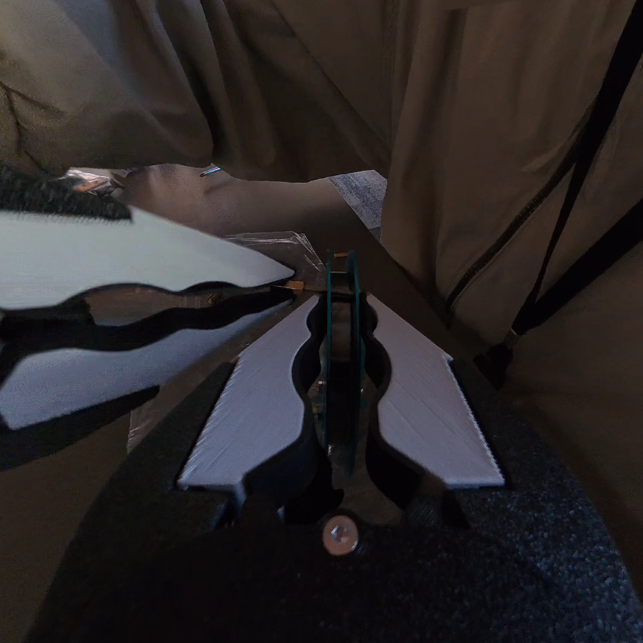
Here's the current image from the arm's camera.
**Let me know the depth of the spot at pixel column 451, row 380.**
Roughly 8.5 cm.

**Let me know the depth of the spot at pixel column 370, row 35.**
Roughly 26.4 cm.

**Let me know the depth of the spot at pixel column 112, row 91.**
Roughly 20.1 cm.

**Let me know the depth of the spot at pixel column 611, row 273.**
Roughly 18.5 cm.

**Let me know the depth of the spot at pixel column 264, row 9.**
Roughly 25.3 cm.

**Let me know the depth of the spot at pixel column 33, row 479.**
Roughly 19.7 cm.

